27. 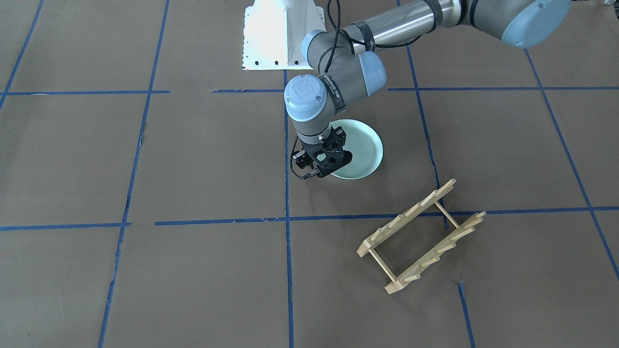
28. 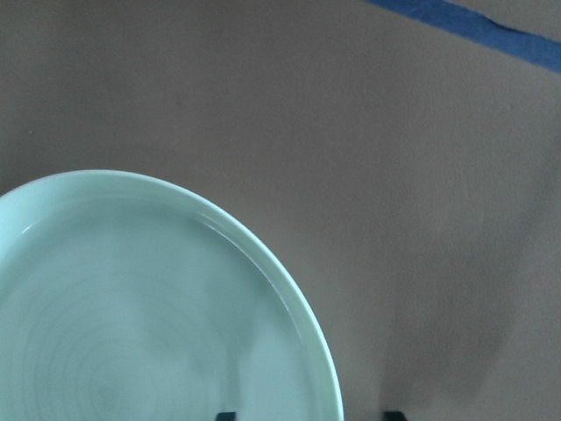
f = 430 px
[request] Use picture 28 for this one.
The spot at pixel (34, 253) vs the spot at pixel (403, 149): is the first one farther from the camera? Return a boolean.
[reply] true
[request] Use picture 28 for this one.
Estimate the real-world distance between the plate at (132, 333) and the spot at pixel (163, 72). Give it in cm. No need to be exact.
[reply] 11 cm
